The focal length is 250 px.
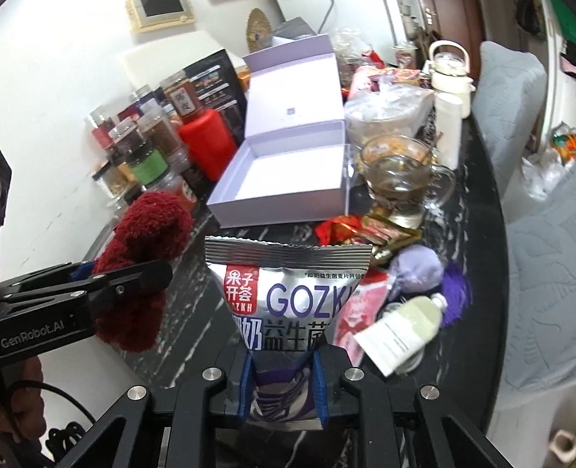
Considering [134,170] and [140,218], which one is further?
[134,170]

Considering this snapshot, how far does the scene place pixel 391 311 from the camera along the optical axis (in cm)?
23.9

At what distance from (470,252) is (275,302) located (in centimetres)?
29.6

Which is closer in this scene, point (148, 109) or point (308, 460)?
point (308, 460)

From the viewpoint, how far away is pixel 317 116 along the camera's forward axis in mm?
477

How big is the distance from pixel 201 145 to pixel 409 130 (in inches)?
16.02

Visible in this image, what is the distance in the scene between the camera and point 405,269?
0.25 metres

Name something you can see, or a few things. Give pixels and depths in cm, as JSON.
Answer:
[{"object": "small bottle", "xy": [402, 323], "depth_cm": 21.3}, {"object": "pouch", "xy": [414, 268], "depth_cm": 24.2}, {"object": "kettle", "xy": [449, 72], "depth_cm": 38.6}]

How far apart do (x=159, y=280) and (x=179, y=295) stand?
26.4cm

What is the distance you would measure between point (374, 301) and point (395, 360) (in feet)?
0.22

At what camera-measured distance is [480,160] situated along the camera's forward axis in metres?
0.36

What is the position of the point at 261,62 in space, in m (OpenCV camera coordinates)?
(-0.065, -0.446, 0.537)

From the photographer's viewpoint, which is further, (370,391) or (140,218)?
(140,218)

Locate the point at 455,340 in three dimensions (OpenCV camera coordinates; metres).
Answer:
(0.179, 0.107, 0.205)

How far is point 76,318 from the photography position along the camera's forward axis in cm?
7.0

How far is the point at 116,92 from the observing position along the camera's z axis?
454 mm

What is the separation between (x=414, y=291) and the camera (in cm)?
23.8

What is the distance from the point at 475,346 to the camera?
7.54 inches
